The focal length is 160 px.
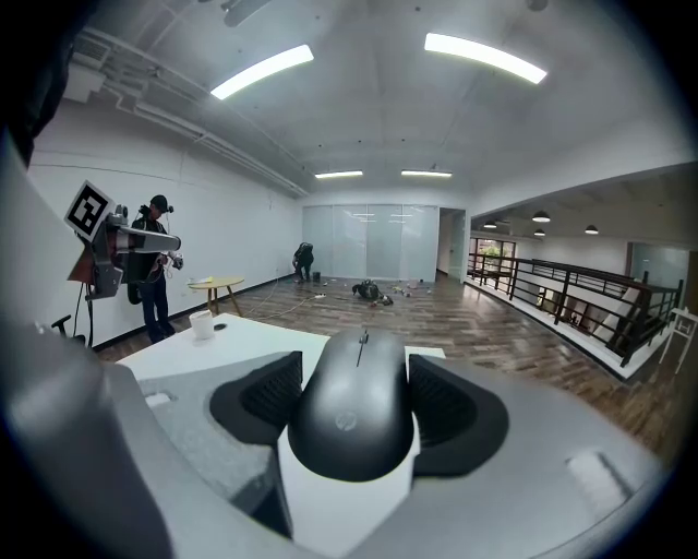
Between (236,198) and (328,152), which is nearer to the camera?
(236,198)

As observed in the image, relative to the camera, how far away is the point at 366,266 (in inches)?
182.83

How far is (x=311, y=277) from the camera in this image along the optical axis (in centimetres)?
460.1

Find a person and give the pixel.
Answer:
(153, 268)

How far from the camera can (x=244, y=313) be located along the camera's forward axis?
7.149ft

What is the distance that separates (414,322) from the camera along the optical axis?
211.5 cm

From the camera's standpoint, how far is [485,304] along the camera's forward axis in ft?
8.617

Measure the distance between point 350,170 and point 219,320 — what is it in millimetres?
3705

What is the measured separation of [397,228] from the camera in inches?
169.64

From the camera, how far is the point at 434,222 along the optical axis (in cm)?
410.7

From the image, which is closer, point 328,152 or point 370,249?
point 328,152

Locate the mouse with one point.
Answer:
(354, 403)

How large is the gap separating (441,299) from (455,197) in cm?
299.7

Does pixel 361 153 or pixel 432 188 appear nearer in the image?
pixel 361 153

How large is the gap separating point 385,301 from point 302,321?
55.65 inches

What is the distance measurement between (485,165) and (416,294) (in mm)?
3598

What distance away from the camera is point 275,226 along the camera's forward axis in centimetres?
375.2

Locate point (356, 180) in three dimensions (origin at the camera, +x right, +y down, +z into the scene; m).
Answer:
(0.050, -2.816, 4.233)

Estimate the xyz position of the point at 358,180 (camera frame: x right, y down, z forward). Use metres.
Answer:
(0.110, -2.809, 4.221)
